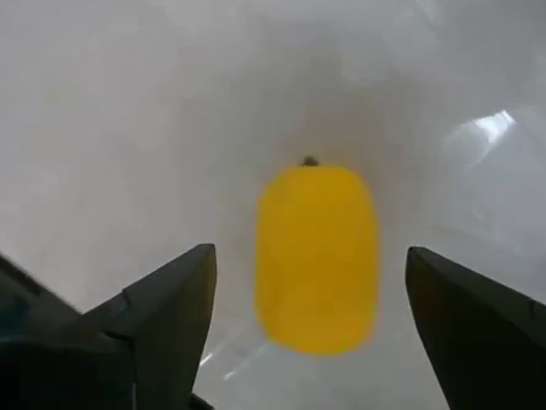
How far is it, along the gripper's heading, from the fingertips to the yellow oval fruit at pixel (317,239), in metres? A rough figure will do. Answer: 0.02 metres.
